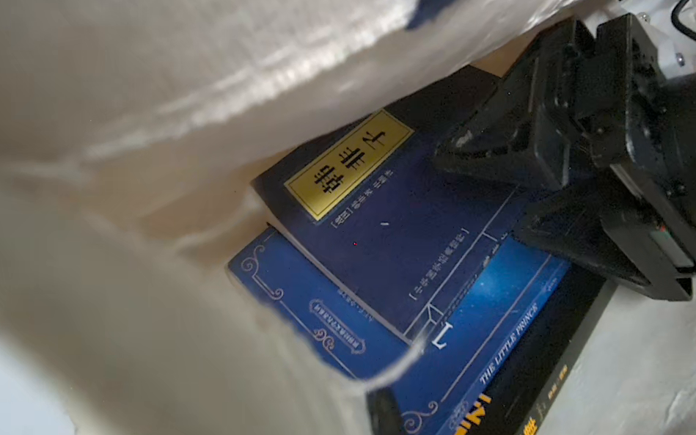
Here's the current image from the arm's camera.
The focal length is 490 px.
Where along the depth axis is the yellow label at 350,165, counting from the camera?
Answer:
approximately 290 millimeters
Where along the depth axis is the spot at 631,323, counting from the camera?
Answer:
approximately 238 millimeters
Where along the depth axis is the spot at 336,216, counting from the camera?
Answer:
approximately 273 millimeters
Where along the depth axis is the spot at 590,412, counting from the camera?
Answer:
approximately 221 millimeters
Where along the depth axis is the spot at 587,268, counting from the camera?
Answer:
approximately 234 millimeters
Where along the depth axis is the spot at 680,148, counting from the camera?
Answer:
approximately 177 millimeters
